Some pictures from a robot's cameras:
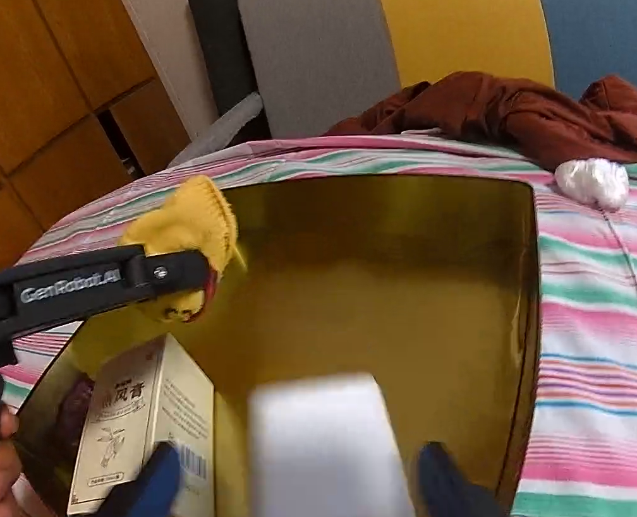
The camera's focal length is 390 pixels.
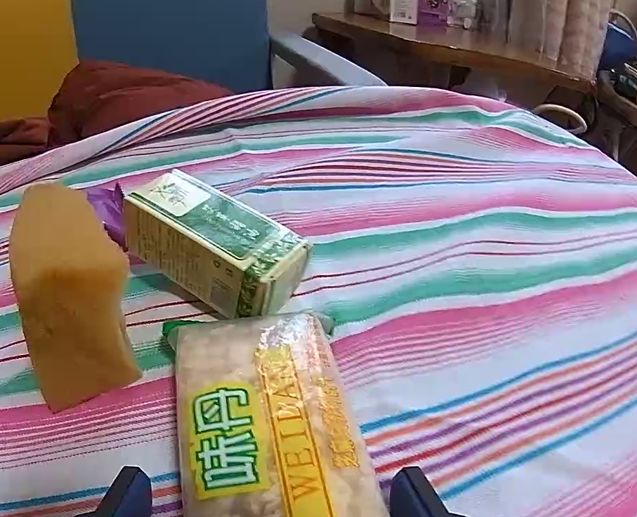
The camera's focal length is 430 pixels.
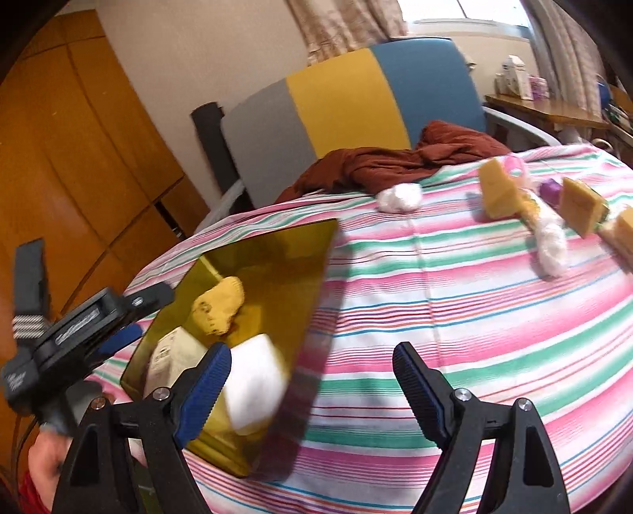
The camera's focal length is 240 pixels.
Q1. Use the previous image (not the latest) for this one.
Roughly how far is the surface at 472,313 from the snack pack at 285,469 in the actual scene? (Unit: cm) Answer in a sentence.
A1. They're about 11.2 cm apart.

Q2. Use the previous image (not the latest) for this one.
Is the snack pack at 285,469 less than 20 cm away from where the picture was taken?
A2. Yep

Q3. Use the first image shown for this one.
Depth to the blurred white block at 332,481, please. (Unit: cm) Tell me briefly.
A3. Looks like 13.4 cm.

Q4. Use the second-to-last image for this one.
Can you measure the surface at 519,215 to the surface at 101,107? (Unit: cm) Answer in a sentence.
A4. That's roughly 45.0 cm.

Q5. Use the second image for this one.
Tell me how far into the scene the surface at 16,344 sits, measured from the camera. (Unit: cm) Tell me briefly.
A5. Maybe 14.7 cm.

